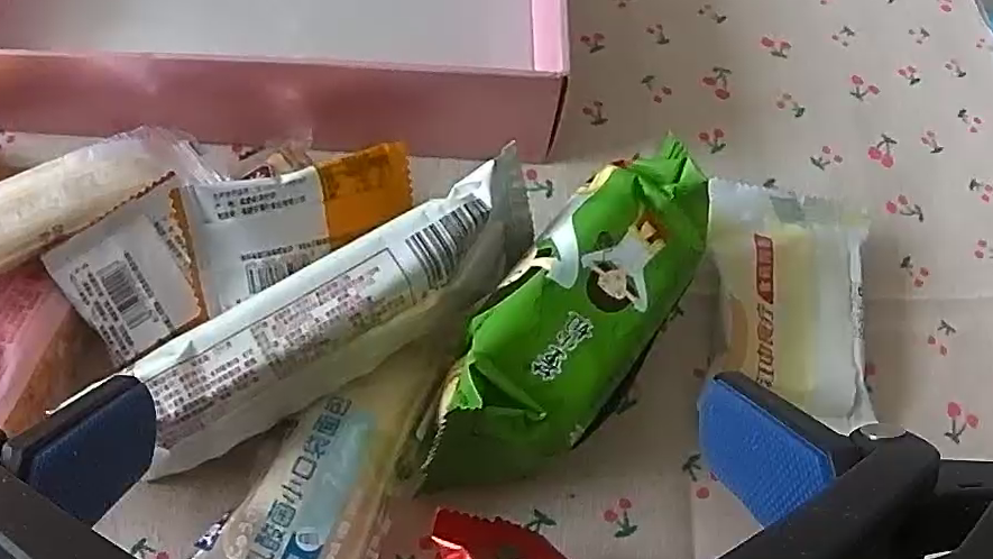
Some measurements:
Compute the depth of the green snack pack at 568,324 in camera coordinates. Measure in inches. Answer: 8.3 inches
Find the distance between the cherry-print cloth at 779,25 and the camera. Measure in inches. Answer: 13.9 inches
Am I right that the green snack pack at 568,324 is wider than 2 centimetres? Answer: yes
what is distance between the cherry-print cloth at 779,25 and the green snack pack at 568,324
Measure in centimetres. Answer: 21.8 centimetres
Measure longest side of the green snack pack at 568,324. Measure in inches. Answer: 4.6 inches
